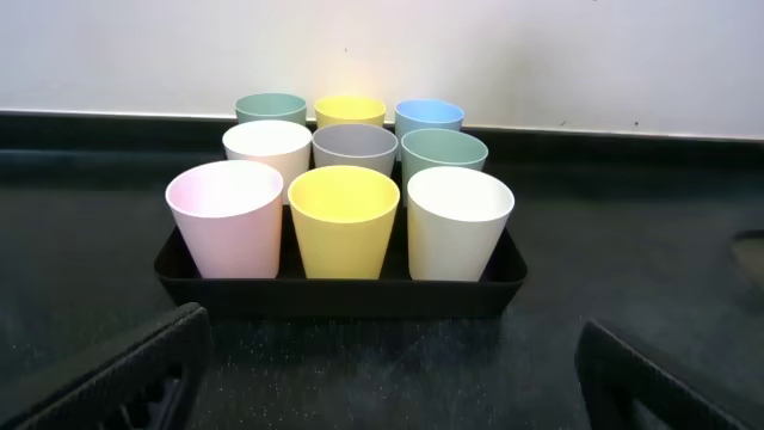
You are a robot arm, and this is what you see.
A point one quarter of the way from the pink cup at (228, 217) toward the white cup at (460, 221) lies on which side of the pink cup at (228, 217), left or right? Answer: Right
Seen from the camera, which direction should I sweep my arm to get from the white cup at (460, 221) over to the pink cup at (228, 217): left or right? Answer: Left
